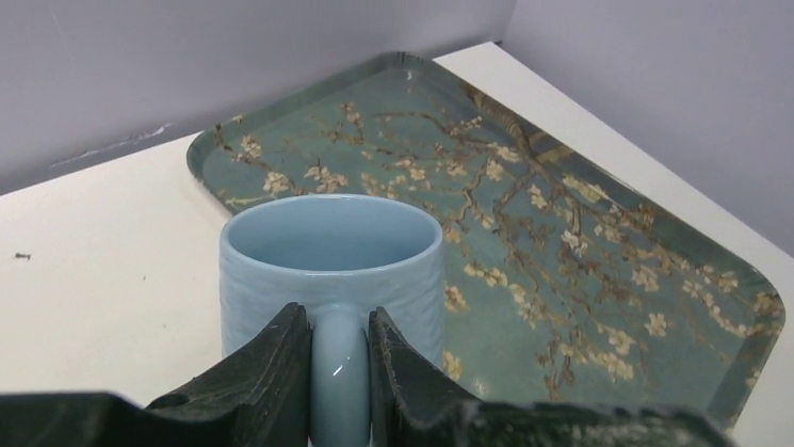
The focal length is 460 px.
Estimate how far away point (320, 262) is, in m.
0.197
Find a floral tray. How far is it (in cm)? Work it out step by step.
Location: (608, 309)
Edges: (268, 105), (739, 411)
Size in pixels = √((739 − 268)² + (411 − 105)²) = 562 px
Actual size ≈ 45.5 cm
Distance from the camera = focal length × actual size / size in pixels = 460 × 45.5 / 562 = 37.2 cm
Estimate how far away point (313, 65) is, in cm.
48.4
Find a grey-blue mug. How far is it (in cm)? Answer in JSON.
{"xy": [338, 253], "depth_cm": 19.9}
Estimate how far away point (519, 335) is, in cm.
33.8
